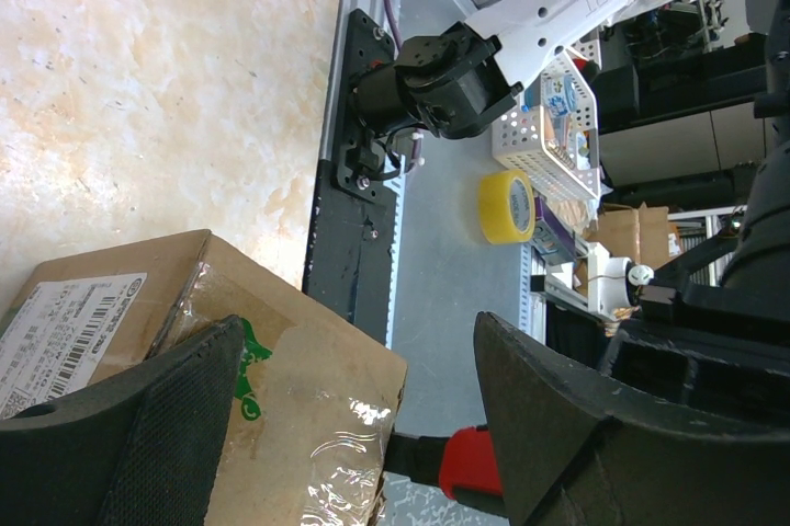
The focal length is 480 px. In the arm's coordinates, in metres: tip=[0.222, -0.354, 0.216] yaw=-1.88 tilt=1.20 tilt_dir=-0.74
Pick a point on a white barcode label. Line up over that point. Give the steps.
White barcode label: at (63, 328)
Going straight down, the gripper lands at: (287, 324)
Offset right in the image ≈ -0.052 m
Offset up in the image ≈ -0.002 m
Image right, in the arm's axes = (cos(yaw), sin(yaw)) = (cos(-1.88), sin(-1.88)) = (-0.304, -0.953)
Image up, in the arm's axes = (-sin(yaw), cos(yaw)) = (0.953, -0.304)
Move = offset right × image right + offset up × image up = -0.052 × (-0.304, -0.953) + (-0.002) × (0.953, -0.304) = (0.014, 0.050) m
Target = tip + move = (0.222, -0.354) + (0.014, 0.050) = (0.236, -0.304) m
Length of the move = √(0.014² + 0.050²) = 0.052 m
Already lined up (within 0.02 m)? 0.052 ≥ 0.02, so no
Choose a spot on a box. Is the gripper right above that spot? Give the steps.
Box: at (111, 304)
Going straight down, the gripper lands at: (287, 324)
Offset right in the image ≈ -0.046 m
Offset up in the image ≈ 0.007 m
Image right, in the arm's axes = (cos(yaw), sin(yaw)) = (cos(-1.88), sin(-1.88)) = (-0.304, -0.953)
Image up, in the arm's axes = (-sin(yaw), cos(yaw)) = (0.953, -0.304)
Move = offset right × image right + offset up × image up = -0.046 × (-0.304, -0.953) + 0.007 × (0.953, -0.304) = (0.021, 0.042) m
Target = tip + move = (0.222, -0.354) + (0.021, 0.042) = (0.243, -0.312) m
Length of the move = √(0.021² + 0.042²) = 0.047 m
Lined up (within 0.02 m)? 0.047 ≥ 0.02, so no
